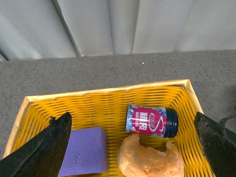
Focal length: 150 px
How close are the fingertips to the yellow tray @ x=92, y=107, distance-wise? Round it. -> The fingertips are 17 cm from the yellow tray @ x=92, y=107.
